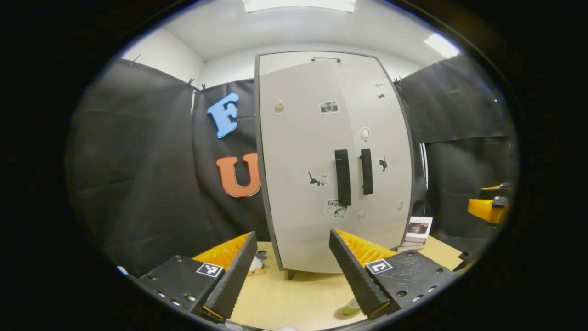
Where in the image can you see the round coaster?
[340, 316]

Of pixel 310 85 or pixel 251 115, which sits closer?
pixel 310 85

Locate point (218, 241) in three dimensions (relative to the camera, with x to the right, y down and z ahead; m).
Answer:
(-0.573, 0.641, 0.889)

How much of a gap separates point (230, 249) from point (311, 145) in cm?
30.9

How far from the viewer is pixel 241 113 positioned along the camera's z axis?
0.916 meters

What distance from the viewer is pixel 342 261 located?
0.094 metres

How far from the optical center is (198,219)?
2.518ft

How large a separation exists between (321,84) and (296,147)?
0.734ft

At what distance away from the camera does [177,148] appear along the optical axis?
0.698 metres

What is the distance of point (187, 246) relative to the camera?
0.603 m

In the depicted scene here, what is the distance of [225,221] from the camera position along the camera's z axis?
946 mm

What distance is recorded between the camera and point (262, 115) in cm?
38.9

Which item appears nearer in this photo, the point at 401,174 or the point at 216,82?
the point at 401,174

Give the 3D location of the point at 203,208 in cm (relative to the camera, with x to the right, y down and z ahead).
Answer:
(-62.2, 32.3, 83.7)

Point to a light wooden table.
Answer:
(294, 294)

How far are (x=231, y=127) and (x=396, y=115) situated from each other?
0.954 metres

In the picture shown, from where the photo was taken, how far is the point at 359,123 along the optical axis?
1.106 feet

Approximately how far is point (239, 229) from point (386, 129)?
1.113 meters

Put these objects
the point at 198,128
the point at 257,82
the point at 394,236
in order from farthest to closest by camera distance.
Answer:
the point at 198,128, the point at 257,82, the point at 394,236
